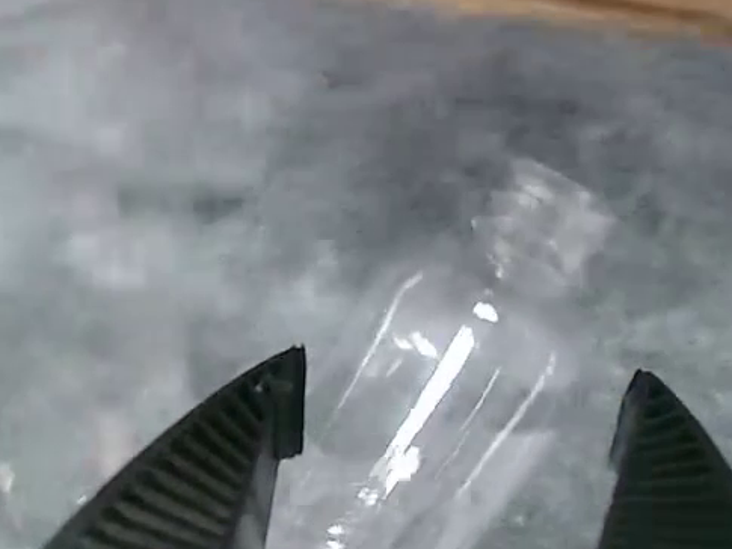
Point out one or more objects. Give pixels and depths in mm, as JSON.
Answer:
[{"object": "uncapped bottle", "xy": [445, 423], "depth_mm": 153}, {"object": "desk", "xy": [107, 174], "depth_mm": 134}]

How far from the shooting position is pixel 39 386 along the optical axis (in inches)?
6.06

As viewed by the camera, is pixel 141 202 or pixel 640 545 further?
pixel 141 202

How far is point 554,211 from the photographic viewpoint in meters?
0.132

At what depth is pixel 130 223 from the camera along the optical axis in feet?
0.452

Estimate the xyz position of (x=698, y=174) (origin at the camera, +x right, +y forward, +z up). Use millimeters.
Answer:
(62, 127, 19)

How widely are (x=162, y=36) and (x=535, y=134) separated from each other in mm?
70

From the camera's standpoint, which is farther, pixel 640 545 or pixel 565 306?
pixel 565 306

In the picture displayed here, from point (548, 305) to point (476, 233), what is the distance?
0.073 feet

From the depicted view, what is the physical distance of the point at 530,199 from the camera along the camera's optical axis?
13.2 centimetres

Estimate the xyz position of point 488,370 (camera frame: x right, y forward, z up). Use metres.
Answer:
(0.027, 0.147, -0.021)

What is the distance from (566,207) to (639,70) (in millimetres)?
28

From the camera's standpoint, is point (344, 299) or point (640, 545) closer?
point (640, 545)

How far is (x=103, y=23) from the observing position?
0.123 meters

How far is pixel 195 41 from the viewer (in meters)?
0.123

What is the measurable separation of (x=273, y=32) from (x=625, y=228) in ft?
0.250

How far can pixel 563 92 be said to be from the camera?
0.123 meters

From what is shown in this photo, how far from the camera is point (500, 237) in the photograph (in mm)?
135
